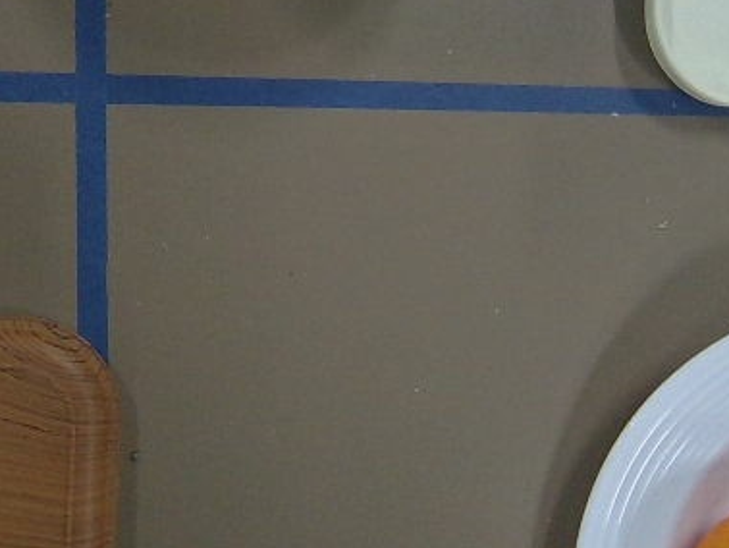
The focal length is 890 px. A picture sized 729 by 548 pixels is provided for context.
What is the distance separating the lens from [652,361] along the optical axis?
34.5 centimetres

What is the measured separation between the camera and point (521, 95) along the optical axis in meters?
0.33

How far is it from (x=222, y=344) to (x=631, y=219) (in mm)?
159

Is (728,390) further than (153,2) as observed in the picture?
Yes

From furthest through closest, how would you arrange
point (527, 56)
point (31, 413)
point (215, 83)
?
1. point (527, 56)
2. point (215, 83)
3. point (31, 413)

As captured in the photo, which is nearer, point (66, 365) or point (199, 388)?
point (66, 365)

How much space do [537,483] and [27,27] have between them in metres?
0.24

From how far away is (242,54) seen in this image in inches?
11.93

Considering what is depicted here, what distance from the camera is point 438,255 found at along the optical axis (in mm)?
323

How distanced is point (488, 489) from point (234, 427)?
0.312ft

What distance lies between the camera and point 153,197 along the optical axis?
0.30m

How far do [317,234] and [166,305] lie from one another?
0.188ft

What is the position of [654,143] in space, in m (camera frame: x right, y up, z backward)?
(0.109, 0.049, -0.342)

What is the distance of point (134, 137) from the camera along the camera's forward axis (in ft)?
0.97

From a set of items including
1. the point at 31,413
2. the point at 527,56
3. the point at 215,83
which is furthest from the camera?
the point at 527,56

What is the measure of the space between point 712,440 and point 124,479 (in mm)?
206

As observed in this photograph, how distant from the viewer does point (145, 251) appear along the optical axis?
0.30 metres

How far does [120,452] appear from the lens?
0.965 ft

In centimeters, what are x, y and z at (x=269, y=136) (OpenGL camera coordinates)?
(-3.3, 4.8, -30.6)

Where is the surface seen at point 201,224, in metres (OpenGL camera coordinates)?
(-0.056, 0.017, -0.302)

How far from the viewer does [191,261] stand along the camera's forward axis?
0.30m

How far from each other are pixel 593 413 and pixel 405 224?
99 mm
